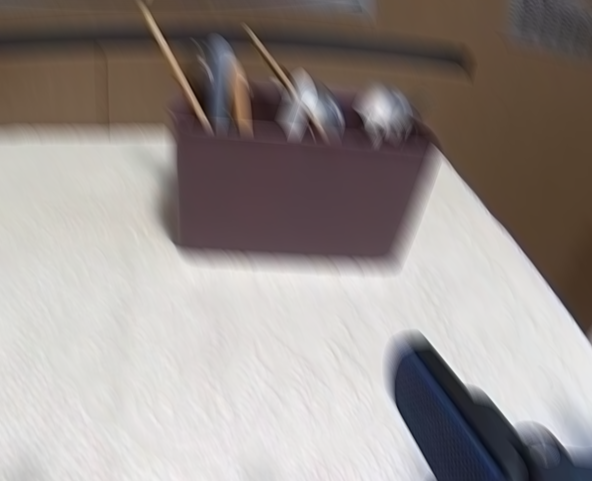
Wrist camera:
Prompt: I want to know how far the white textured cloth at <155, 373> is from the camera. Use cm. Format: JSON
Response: {"answer_cm": 25.9}

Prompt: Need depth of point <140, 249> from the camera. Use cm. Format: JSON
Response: {"answer_cm": 34.1}

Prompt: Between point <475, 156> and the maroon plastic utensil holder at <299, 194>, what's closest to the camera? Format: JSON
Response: {"answer": "maroon plastic utensil holder at <299, 194>"}

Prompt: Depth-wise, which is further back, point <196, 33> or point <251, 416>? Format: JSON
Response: {"answer": "point <196, 33>"}

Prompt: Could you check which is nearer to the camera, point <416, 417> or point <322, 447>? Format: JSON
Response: {"answer": "point <416, 417>"}

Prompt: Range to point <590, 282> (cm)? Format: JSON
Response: {"answer_cm": 82.3}

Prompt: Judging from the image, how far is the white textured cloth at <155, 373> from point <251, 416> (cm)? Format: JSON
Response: {"answer_cm": 6.0}

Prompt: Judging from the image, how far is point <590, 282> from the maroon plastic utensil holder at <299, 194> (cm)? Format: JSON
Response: {"answer_cm": 78.3}

